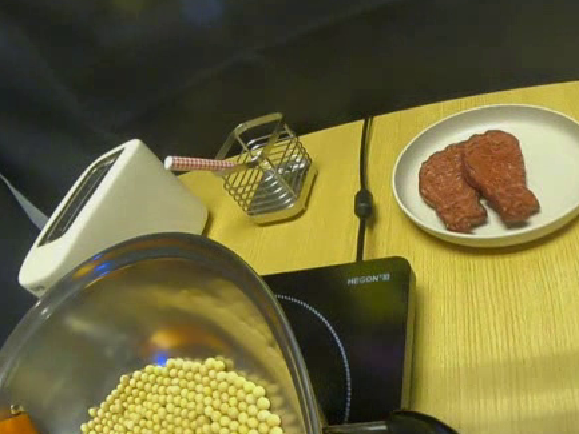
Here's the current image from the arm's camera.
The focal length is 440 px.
measured distance the white plate seen at (560,151) to the point at (365,174):
223 mm
the white plate seen at (560,151) camera range:
364 mm
the black induction cooktop seen at (360,325) z-depth:
271 mm
measured depth of the point at (106,305):
239 mm
which farther the point at (84,227) or the point at (86,293):
the point at (84,227)
far object the point at (389,407) vs the point at (365,174):
the point at (365,174)
